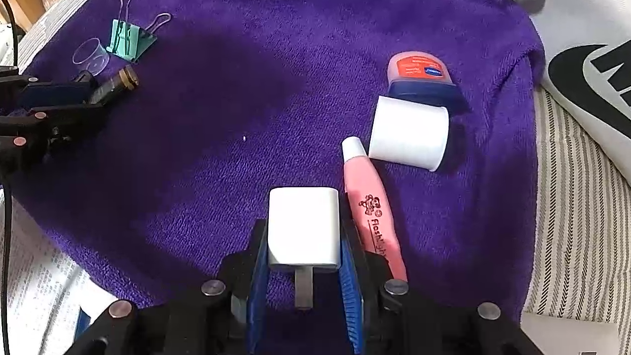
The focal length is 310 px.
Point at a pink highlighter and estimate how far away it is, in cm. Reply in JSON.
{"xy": [368, 202], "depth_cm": 11.9}
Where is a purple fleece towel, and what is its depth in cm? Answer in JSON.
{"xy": [266, 67], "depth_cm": 17.3}
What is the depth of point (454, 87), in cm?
13.6
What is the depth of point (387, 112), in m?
0.12
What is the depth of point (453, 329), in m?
0.06
